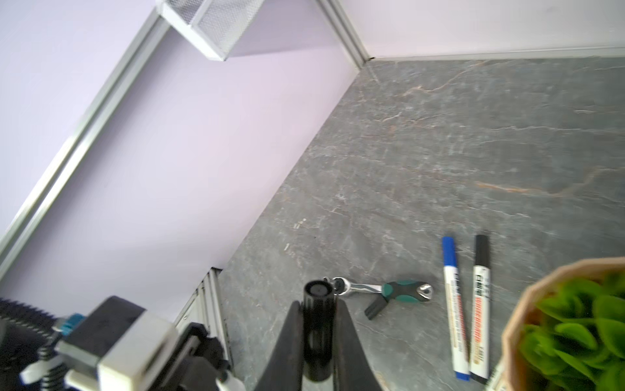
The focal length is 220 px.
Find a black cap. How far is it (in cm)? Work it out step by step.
Location: (482, 254)
Edge pixels: (482, 234), (482, 265)
Size in pixels = 265 - 234 = 31 px
True size ≈ 3.3 cm
Distance from the camera = focal length · true size / size in pixels = 220 · 3.3 / 31 = 23.4 cm
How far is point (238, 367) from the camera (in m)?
0.432
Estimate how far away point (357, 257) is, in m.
0.364
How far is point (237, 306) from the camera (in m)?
0.513
